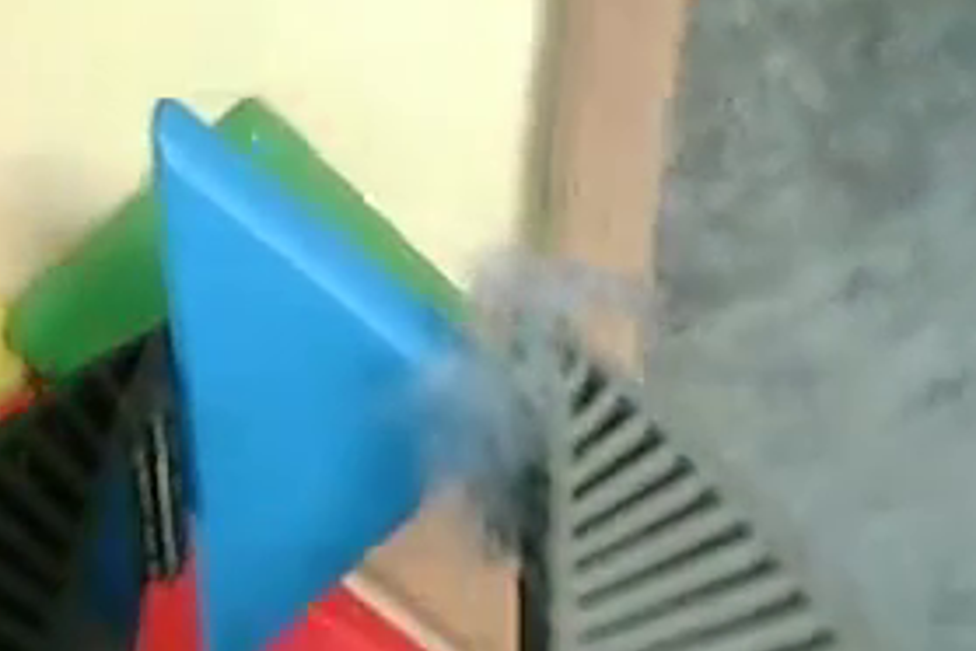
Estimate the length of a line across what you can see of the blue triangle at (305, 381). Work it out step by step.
Physical span ≈ 1.8 cm
Opposite edges: (183, 394), (420, 369)
Apparent span = √((420 − 183)² + (394 − 369)²) = 238 px
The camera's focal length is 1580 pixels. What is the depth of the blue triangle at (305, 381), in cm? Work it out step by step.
Depth = focal length × physical span / apparent span = 1580 × 1.8 / 238 = 11.9 cm
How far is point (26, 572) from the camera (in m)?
0.10
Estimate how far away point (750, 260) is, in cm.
17.2
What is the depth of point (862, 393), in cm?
18.0
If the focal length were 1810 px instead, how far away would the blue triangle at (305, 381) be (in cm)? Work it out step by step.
Depth = focal length × physical span / apparent span = 1810 × 1.8 / 238 = 13.7 cm
